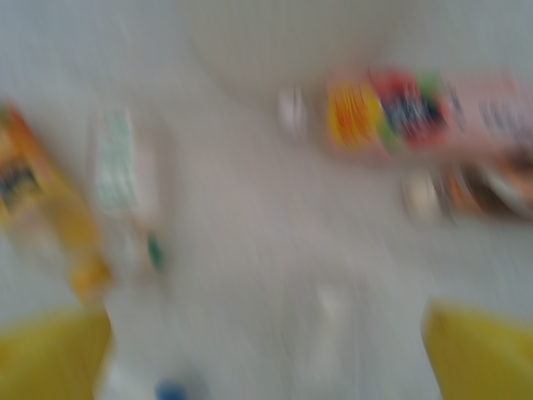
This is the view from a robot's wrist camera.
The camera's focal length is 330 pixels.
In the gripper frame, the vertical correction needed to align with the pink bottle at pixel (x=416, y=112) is 2.2 centimetres up.
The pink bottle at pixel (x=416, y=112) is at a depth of 25.3 centimetres.
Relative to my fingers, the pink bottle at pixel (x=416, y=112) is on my right.
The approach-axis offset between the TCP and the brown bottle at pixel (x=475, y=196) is 16.7 centimetres.
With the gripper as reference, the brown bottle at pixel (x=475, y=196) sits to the right.
